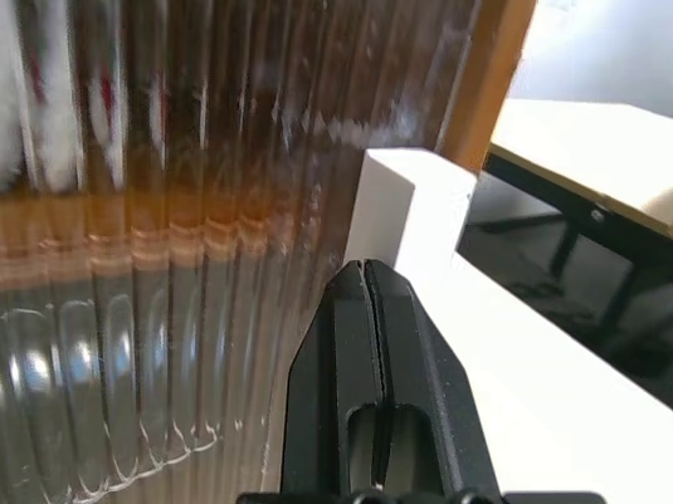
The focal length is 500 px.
Can you tell me which is farther away, the point at (284, 248) or the point at (372, 425)? -> the point at (284, 248)
Looking at this photo, what's the depth of the point at (375, 171)? -> around 4.0 inches
What distance is the point at (400, 146) from the camera at? -> around 4.8 inches
In terms of distance to the camera, which is greater: the point at (179, 404) or the point at (332, 377)? -> the point at (179, 404)
Guess how far the point at (395, 165) is from the lens. -> around 4.1 inches
